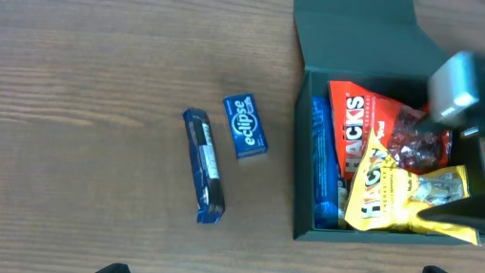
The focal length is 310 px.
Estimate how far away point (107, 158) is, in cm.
37.1
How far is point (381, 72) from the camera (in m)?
0.355
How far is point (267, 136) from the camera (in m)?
0.403
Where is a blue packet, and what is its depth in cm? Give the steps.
Pixel: (205, 170)
Edges: (197, 109), (212, 222)
Size in the image = √((212 − 197)² + (222 − 109)²) = 114 px
Real size ≈ 13.9 cm
Distance from the camera = focal length × real size ÷ size in the image = 310 × 13.9 ÷ 114 = 37.8 cm
